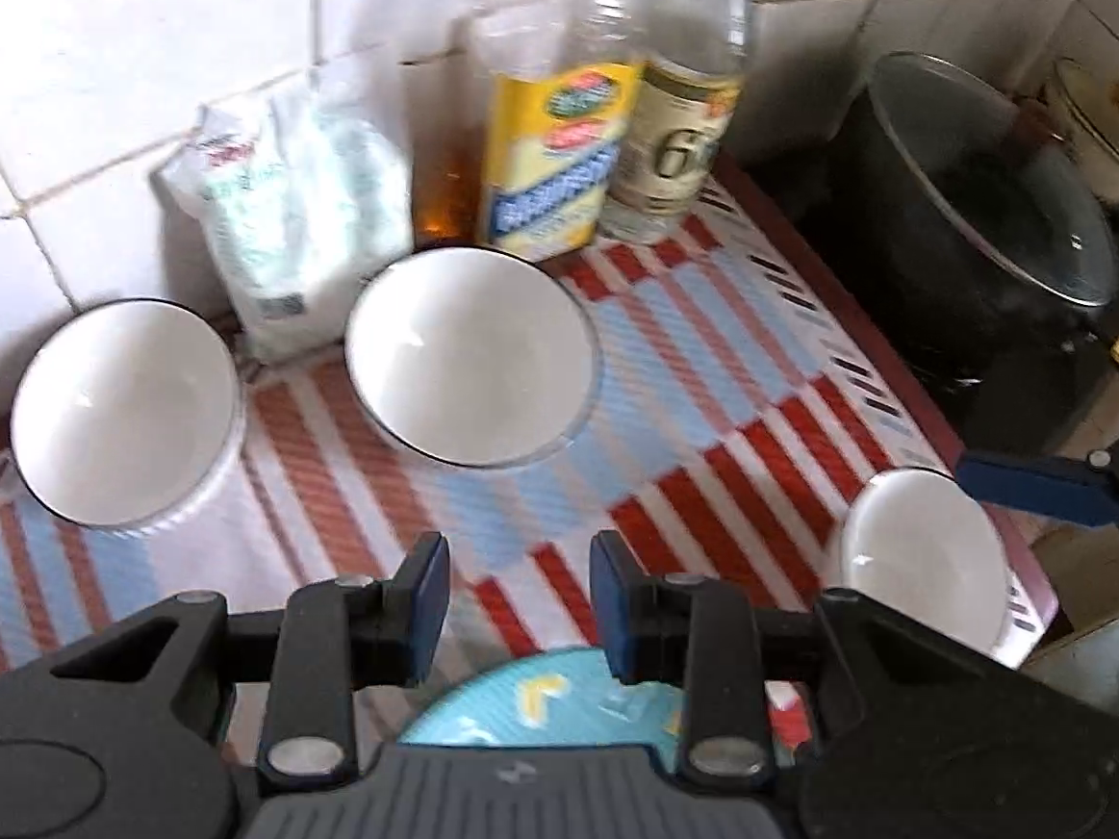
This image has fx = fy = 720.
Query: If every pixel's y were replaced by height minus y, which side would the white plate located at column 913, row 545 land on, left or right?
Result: right
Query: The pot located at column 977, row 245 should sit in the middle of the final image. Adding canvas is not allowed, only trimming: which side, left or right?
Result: left
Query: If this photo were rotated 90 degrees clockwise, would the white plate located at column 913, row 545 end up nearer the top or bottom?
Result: bottom
